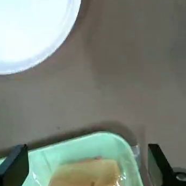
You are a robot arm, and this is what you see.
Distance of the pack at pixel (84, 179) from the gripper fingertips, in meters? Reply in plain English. About 0.085m.
